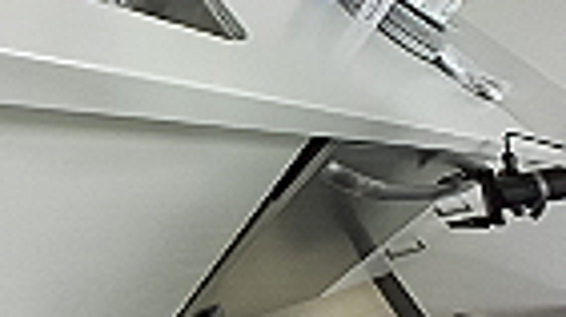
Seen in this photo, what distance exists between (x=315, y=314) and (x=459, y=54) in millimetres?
1068

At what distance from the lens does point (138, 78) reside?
10.32 inches

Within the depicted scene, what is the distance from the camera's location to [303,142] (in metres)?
0.485

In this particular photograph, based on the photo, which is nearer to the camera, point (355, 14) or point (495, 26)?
point (355, 14)

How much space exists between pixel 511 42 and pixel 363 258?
93.2 centimetres

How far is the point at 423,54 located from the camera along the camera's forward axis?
1134 millimetres

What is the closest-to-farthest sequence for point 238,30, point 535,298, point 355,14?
point 238,30, point 355,14, point 535,298

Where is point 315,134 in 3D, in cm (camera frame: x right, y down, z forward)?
(3.8, -2.9, 43.8)

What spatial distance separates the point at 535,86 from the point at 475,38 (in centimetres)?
27.8

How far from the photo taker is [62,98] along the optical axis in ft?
0.798

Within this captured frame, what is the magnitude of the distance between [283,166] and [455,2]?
3.100 ft

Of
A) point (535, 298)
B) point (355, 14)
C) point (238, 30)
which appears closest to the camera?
point (238, 30)

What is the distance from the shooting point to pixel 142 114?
0.292 metres

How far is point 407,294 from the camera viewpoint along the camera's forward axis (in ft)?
5.090

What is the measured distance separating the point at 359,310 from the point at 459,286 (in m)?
0.398

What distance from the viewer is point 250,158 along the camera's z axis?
1.516ft

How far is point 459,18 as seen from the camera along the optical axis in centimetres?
143.6

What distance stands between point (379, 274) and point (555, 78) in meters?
0.962

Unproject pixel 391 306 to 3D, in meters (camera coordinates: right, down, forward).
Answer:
(0.468, 0.644, 1.579)

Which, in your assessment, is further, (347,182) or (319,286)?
(319,286)

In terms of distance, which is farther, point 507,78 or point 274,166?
point 507,78

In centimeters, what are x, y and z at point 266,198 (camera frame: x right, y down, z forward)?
(-2.5, 6.3, 56.7)

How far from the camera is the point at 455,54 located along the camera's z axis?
125.1 cm
